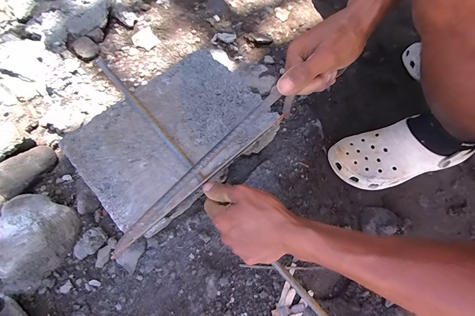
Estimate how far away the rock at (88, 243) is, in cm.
45.7
